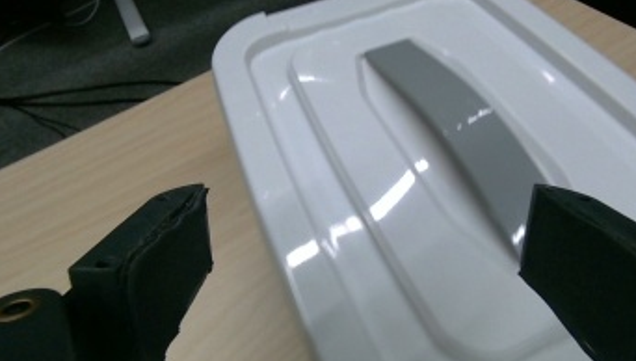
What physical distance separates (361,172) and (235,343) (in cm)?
15.3

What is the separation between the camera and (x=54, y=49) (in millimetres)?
1583

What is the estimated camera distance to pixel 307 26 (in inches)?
8.32

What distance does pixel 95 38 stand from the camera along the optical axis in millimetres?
1603

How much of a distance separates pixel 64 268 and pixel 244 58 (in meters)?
0.217

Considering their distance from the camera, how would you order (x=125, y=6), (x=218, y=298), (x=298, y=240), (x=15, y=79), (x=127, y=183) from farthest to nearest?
(x=125, y=6), (x=15, y=79), (x=127, y=183), (x=218, y=298), (x=298, y=240)

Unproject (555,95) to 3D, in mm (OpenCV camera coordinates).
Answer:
(109, -39, 182)

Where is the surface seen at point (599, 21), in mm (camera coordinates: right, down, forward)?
(287, -162, 399)

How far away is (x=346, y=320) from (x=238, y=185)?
210 mm

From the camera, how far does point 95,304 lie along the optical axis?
6.4 centimetres

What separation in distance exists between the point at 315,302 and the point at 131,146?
0.948 ft

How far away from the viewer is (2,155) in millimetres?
1280

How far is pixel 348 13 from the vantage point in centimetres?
21.6

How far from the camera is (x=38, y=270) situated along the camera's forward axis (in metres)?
0.299

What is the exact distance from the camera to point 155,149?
0.357 metres

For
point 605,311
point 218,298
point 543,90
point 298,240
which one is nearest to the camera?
point 605,311

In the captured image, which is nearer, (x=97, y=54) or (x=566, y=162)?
(x=566, y=162)

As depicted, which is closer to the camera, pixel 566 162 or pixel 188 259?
pixel 188 259

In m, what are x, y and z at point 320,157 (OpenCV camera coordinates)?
(0.001, -0.010, 0.173)

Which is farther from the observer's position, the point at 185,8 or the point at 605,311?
the point at 185,8

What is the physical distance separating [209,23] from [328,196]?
161.6cm

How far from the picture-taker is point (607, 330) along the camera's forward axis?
0.069m

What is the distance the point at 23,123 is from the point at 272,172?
5.045 feet
